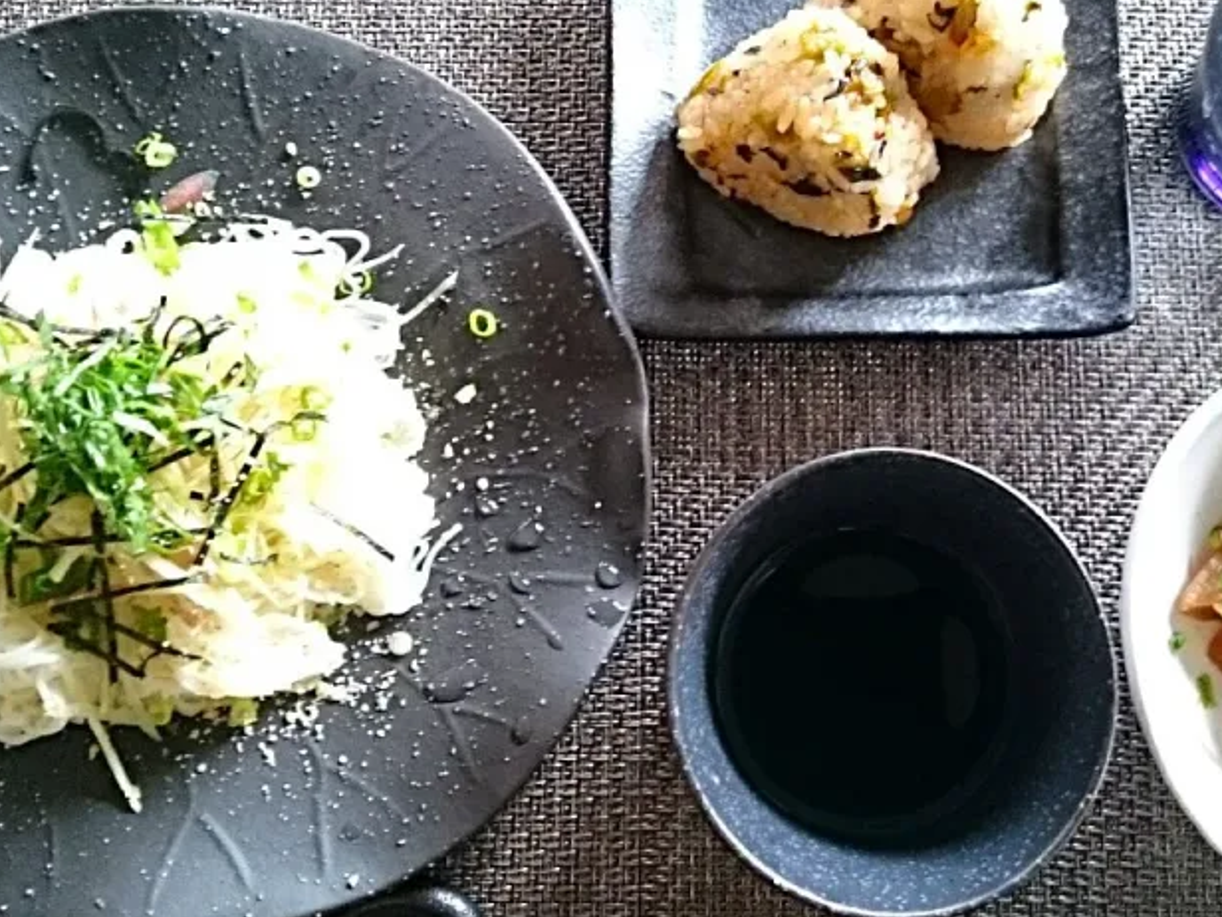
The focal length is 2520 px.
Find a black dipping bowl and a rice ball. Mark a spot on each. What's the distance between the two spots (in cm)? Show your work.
Black dipping bowl: at (1034, 683), depth ≈ 54.4 cm
Rice ball: at (812, 128), depth ≈ 55.8 cm
Offset in the image plane ≈ 13.0 cm
Depth offset = 55.8 - 54.4 = 1.4 cm
Distance = √(offset in the image plane² + depth offset²) = √(13.0² + 1.4²) = 13.1 cm
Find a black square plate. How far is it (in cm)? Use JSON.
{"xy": [977, 205], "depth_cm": 59.2}
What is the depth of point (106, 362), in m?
0.528
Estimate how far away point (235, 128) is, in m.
0.558
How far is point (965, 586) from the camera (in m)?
0.556
